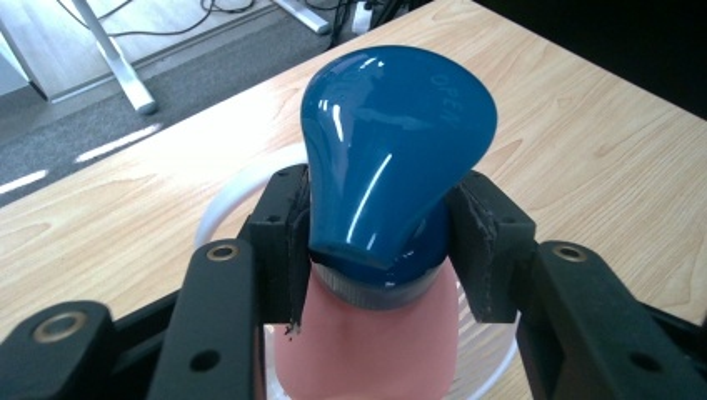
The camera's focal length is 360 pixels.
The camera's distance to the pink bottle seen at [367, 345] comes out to 9.0 cm.
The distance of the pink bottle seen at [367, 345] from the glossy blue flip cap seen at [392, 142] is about 5.2 cm.
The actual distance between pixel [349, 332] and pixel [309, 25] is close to 167.5 cm.
